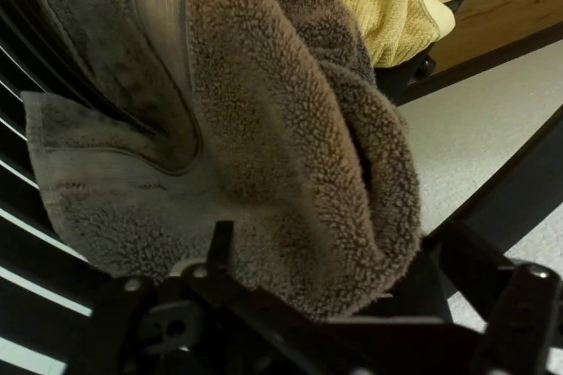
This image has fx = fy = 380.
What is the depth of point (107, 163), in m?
0.22
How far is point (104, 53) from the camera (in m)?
0.26
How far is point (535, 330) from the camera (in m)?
0.08
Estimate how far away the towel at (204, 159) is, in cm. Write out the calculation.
Physical size ≈ 19.2 cm
Endpoints: (31, 159), (411, 159)
Apparent size = 411 - 31 = 380 px
Depth = focal length × physical size / apparent size = 380 × 19.2 / 380 = 19.2 cm
